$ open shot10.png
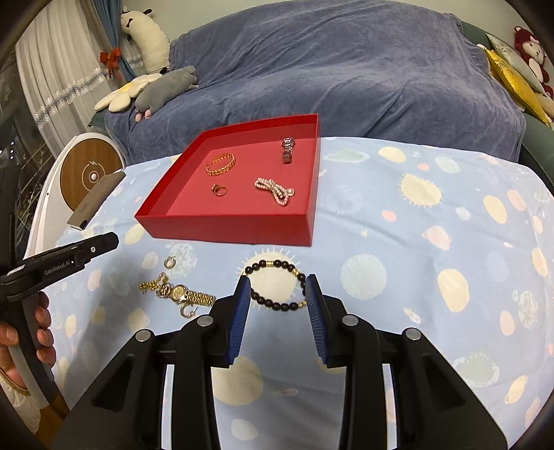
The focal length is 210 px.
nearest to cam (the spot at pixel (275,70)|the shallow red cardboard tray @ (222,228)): The shallow red cardboard tray @ (222,228).
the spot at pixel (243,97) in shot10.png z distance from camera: 0.743 m.
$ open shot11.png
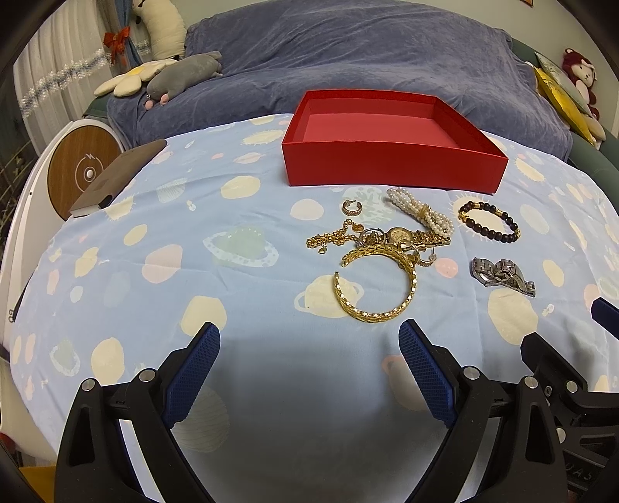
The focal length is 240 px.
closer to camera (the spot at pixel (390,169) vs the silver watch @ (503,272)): The silver watch @ (503,272).
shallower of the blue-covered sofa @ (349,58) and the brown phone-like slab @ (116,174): The brown phone-like slab.
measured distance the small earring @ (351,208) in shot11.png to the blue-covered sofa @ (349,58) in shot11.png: 1.073 m.
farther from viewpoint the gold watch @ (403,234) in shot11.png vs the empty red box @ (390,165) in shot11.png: The empty red box.
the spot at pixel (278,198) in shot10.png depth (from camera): 0.276 m.
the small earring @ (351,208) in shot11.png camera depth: 0.213 m.
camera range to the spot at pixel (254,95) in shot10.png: 0.728 m.
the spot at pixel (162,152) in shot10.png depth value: 0.970 m.
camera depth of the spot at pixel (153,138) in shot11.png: 0.805 m.
